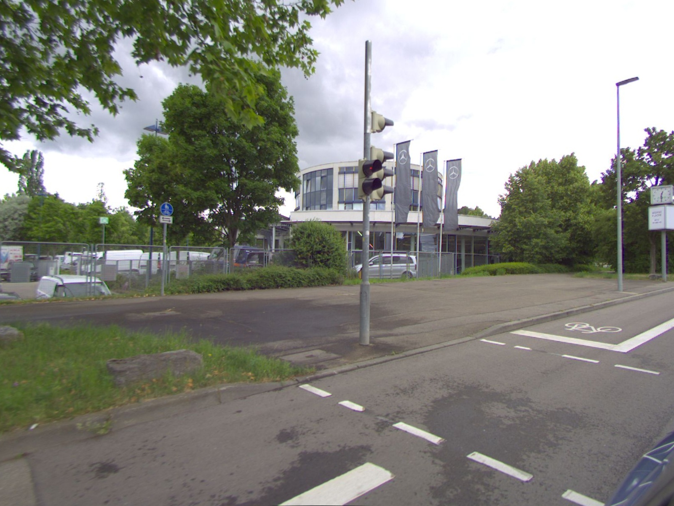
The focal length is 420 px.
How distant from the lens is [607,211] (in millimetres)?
36449

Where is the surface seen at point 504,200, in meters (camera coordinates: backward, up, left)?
(-37.45, 4.47, -14.76)

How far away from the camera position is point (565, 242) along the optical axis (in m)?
36.9

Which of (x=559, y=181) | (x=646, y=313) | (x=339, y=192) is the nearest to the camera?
(x=646, y=313)

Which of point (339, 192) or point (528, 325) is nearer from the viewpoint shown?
point (528, 325)

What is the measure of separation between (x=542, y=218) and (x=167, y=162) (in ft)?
98.3

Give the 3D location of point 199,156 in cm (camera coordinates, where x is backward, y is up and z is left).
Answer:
(-1632, 369, 548)

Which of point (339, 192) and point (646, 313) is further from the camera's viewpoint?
point (339, 192)

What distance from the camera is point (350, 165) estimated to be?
50.2 meters

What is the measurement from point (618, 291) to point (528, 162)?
79.8ft

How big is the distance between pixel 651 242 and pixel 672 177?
5.71m

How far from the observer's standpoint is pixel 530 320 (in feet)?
29.5

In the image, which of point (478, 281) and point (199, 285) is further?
point (478, 281)

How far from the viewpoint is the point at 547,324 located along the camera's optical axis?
894cm

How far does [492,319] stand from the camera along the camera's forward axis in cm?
870

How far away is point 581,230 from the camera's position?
39731mm

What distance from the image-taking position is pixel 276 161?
1751 centimetres

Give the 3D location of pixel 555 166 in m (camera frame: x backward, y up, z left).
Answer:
(-42.26, 8.26, -21.58)

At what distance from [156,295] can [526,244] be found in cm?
3170

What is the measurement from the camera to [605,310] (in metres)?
11.4

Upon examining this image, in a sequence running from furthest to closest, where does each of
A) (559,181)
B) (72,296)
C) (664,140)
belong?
(559,181)
(664,140)
(72,296)

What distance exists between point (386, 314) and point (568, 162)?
40.3m

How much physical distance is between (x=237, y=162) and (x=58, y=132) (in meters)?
10.1
